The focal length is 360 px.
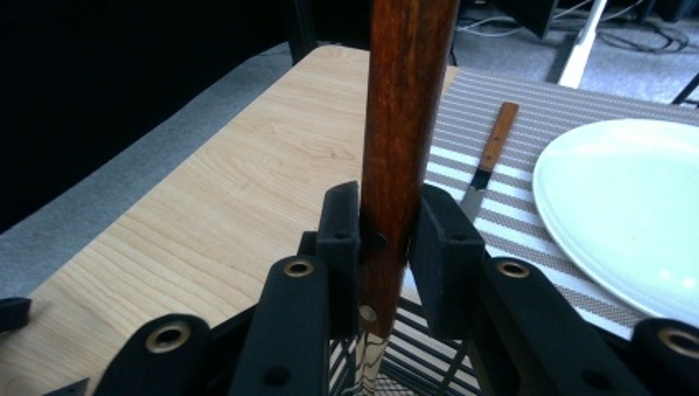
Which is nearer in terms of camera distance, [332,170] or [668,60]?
[332,170]

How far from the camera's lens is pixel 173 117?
1.521 m

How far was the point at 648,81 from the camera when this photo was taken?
52.27 inches

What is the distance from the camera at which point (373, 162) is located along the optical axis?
8.4 cm

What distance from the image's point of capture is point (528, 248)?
0.265 meters

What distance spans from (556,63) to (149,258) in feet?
5.528

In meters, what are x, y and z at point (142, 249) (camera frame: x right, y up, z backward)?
(-0.173, -0.044, -0.299)

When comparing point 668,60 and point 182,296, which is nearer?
point 182,296

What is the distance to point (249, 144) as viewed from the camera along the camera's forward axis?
38.1 centimetres

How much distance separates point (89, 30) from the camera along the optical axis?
0.919 metres

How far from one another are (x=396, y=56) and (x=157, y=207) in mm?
325

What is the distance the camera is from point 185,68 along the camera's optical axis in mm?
1179

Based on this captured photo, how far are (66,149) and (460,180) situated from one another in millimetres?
1110

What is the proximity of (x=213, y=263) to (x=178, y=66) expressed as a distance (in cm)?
109.2

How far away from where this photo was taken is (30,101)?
87.4 cm

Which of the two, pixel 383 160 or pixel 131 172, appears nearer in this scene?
pixel 383 160

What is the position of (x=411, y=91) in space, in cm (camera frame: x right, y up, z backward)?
(1.3, 2.1, -7.2)

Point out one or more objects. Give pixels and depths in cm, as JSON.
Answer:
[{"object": "wooden utensil handle", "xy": [408, 106], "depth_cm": 7.4}, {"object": "knife", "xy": [490, 162], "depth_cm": 31.5}]
